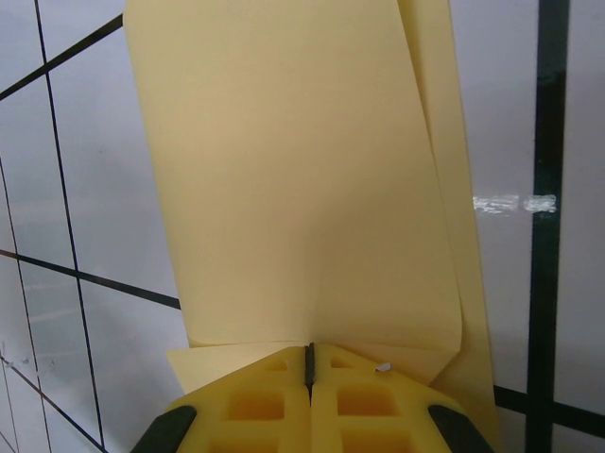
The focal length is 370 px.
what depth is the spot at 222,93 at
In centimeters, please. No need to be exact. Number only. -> 10
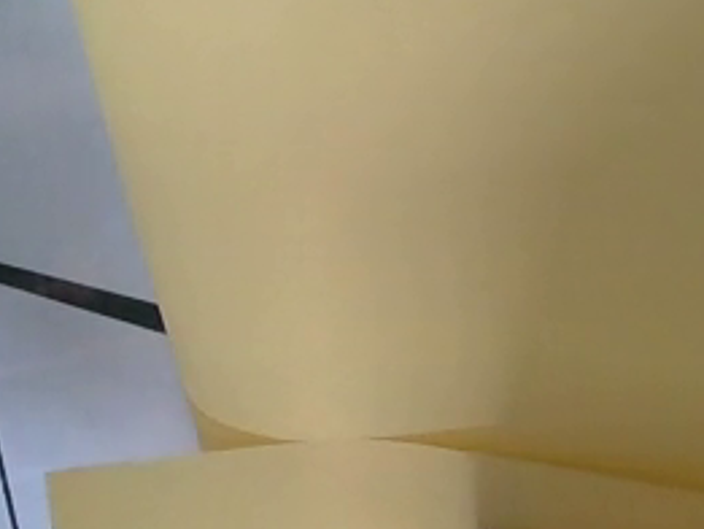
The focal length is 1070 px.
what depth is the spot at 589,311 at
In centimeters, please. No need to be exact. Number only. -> 8
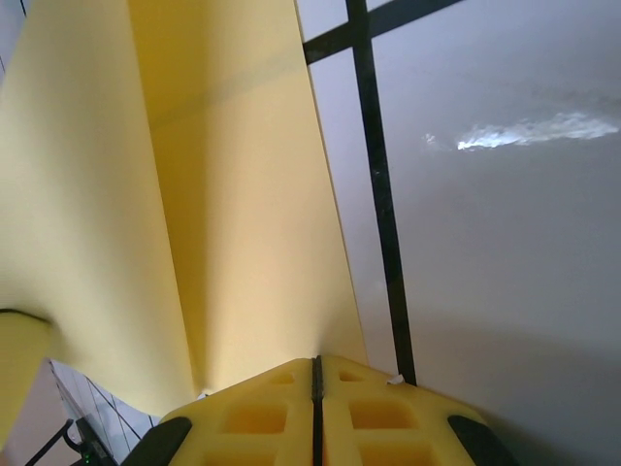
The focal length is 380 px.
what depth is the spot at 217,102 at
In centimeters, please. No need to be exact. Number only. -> 9
